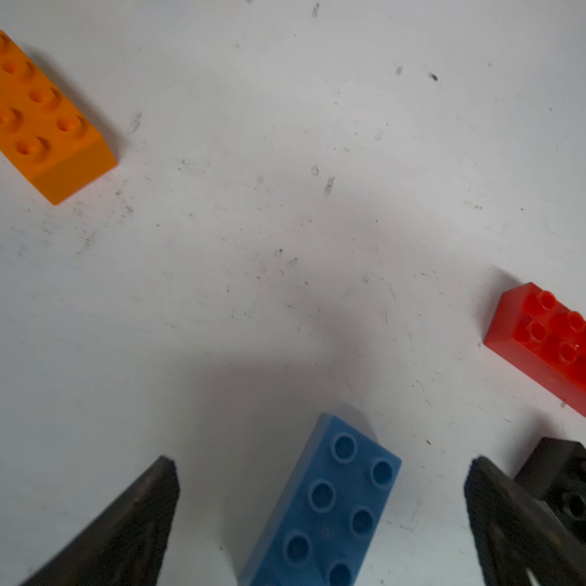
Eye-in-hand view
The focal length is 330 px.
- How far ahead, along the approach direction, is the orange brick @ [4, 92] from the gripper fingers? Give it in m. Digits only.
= 0.085
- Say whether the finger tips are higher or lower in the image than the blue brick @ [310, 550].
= Higher
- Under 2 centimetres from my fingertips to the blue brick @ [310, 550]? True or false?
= False
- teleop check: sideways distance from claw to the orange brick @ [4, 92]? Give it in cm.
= left: 12.4
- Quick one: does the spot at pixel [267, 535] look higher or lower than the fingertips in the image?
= Lower
